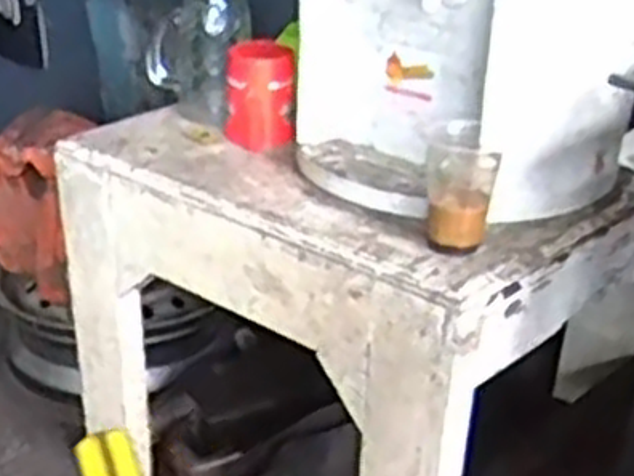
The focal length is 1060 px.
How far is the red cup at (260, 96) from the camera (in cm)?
103.6
